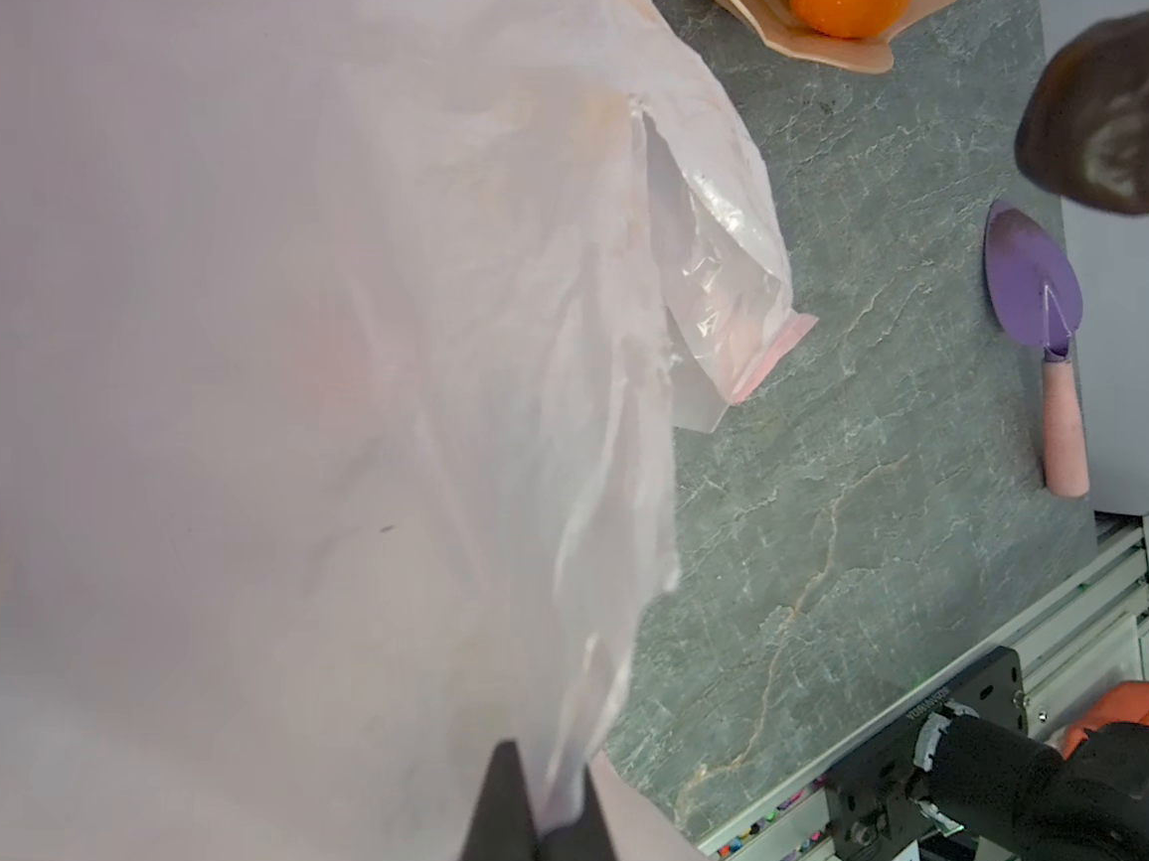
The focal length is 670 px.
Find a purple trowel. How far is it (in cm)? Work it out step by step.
Position in the image: (1030, 272)
Edges: (1007, 202), (1089, 471)
Size in the image = √((1089 − 1007)² + (471 − 202)²) = 281 px
Real size ≈ 20.3 cm
Distance = focal length × real size / size in the image = 670 × 20.3 / 281 = 48.4 cm
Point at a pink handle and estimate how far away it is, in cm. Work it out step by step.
Position in the image: (1063, 434)
Edges: (1055, 362), (1069, 497)
Size in the image = √((1069 − 1055)² + (497 − 362)²) = 136 px
Real size ≈ 9.9 cm
Distance = focal length × real size / size in the image = 670 × 9.9 / 136 = 48.8 cm
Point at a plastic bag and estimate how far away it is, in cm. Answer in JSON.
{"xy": [115, 211], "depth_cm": 23.0}
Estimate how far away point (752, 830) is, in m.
0.383
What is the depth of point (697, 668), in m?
0.362
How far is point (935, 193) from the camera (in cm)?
46.5
